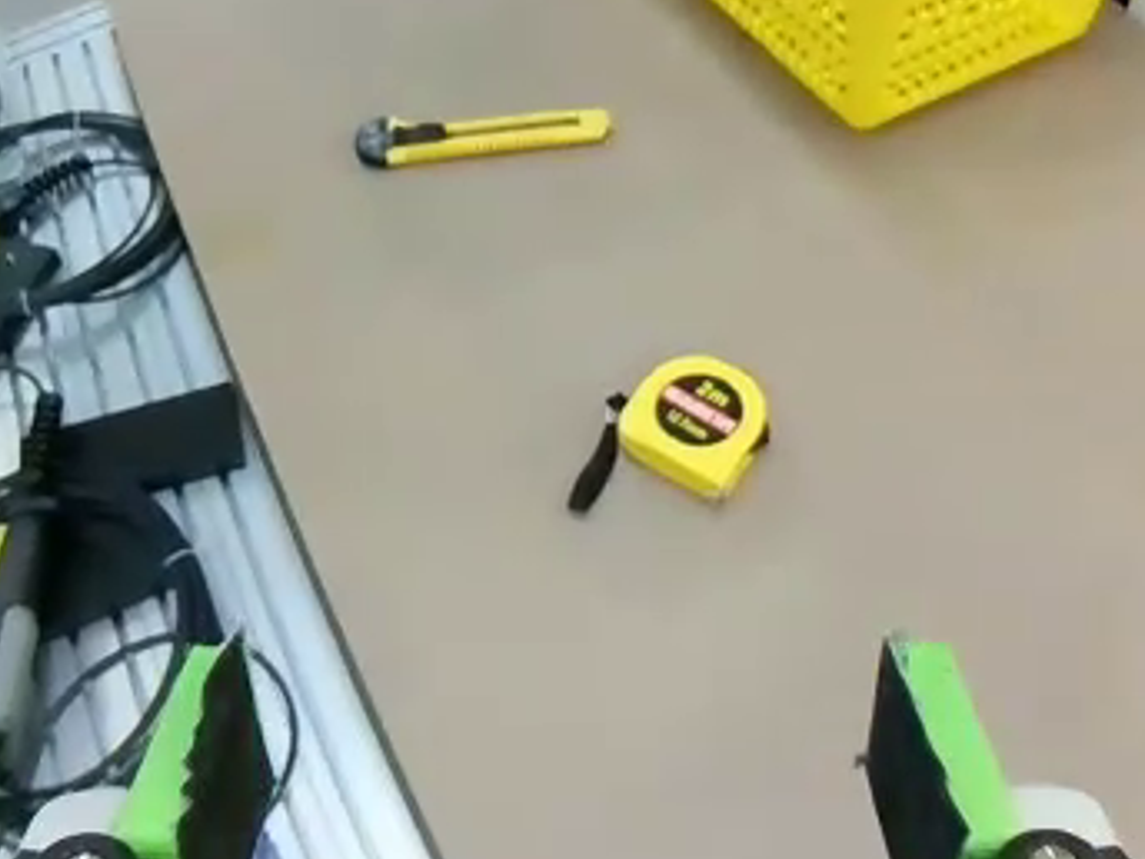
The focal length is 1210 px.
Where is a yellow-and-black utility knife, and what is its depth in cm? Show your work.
Pixel: (480, 138)
Endpoints: (354, 145), (610, 132)
Span in pixels = √((610 − 354)² + (145 − 132)²) = 256 px
True span ≈ 14.5 cm
Depth = focal length × true span ÷ span in pixels = 1210 × 14.5 ÷ 256 = 68.5 cm
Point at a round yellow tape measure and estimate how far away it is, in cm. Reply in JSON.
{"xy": [693, 421], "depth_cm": 52.6}
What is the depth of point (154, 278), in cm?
84.0
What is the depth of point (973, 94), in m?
0.675
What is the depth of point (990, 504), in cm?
50.7
